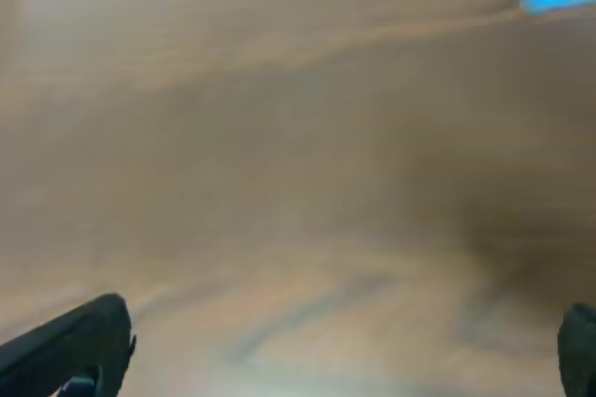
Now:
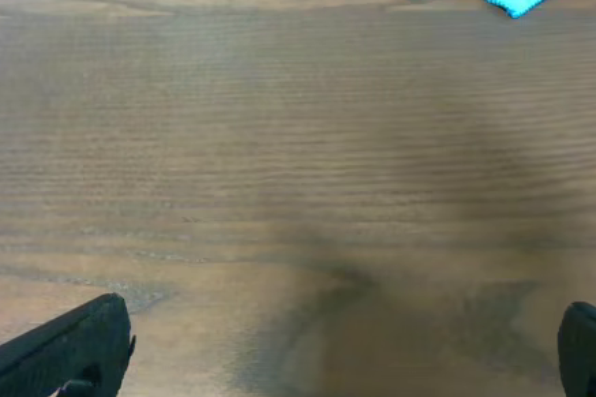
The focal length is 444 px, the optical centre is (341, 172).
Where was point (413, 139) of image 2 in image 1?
[564, 144]
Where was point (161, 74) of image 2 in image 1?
[343, 104]
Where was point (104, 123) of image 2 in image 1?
[309, 150]
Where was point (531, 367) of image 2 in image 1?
out of view
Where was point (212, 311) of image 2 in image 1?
[419, 292]
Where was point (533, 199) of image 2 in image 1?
out of view
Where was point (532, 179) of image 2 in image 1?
out of view
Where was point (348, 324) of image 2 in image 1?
[526, 299]
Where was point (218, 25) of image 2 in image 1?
[379, 55]
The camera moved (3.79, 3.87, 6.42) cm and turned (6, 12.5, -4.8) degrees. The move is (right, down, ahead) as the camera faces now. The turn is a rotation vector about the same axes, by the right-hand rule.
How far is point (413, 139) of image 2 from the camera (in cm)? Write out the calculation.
Same point in image 1: (564, 144)
Lens distortion: small
With the camera's turn undone = (564, 144) rotated by (-6, -12.5, 4.8) degrees = (453, 204)
Shift in y = 204 − 139 = 65 px
Pixels from centre = 204 − 172 = 32 px
Depth = (focal length × move down − pixels from centre × move ahead) / shift = (444 × 3.87 − 32 × 6.42) / 65 = (1718.28 − 205.44) / 65 = 1512.84 / 65 = 23.3 cm
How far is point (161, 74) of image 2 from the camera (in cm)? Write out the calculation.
Same point in image 1: (343, 104)
Lens distortion: small
With the camera's turn undone = (343, 104) rotated by (-6, -12.5, 4.8) degrees = (249, 146)
Shift in x = 249 − 161 = 88 px
Pixels from centre = 249 − 341 = -92 px
Depth = (focal length × move right − pixels from centre × move ahead) / shift = (444 × 3.79 − (-92) × 6.42) / 88 = (1682.76 − (-590.64)) / 88 = 2273.4 / 88 = 25.8 cm
